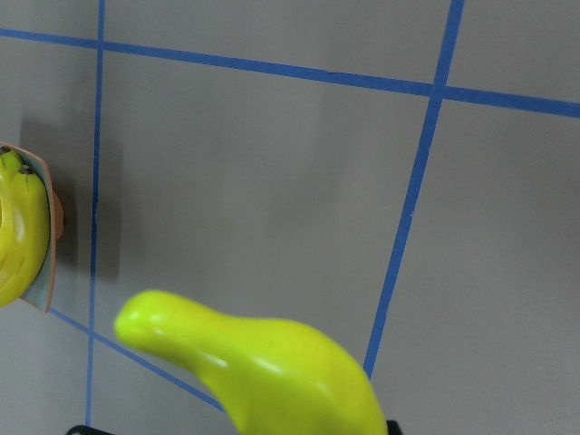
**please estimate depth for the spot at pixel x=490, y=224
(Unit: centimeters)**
Roughly 33.5 cm

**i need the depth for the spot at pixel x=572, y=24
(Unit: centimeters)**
Roughly 28.8 cm

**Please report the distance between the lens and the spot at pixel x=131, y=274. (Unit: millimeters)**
Roughly 550 mm

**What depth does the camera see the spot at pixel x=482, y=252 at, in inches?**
Roughly 13.5 in

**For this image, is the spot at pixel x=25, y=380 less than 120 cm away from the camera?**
Yes

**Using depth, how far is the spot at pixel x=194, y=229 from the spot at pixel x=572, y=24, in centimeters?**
Roughly 39.4 cm

